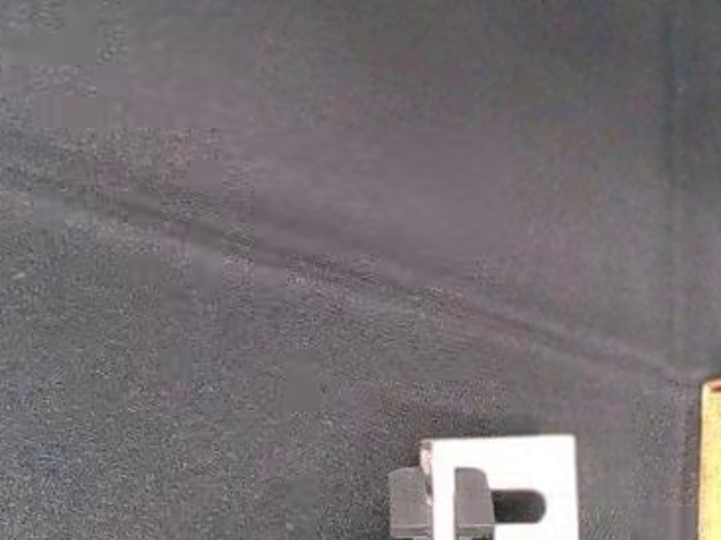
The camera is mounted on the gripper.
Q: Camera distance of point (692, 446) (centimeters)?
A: 25.2
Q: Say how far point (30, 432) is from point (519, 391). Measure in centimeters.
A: 13.4
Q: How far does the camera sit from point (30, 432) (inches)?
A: 7.2
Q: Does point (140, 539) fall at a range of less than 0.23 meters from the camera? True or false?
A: True
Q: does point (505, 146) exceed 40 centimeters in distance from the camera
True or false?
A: False
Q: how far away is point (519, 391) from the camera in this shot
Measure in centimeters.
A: 23.4
